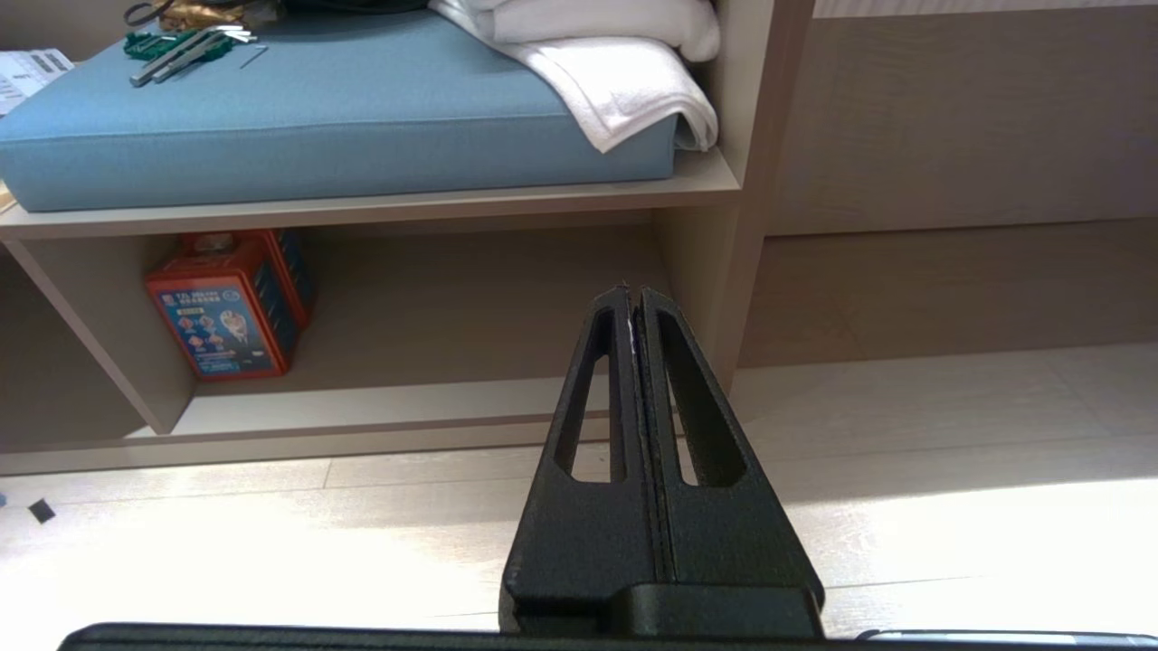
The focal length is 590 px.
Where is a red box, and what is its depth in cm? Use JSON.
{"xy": [219, 299], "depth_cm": 82.5}
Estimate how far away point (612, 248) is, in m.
1.160
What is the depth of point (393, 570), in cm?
76.7
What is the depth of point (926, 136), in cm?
117.3
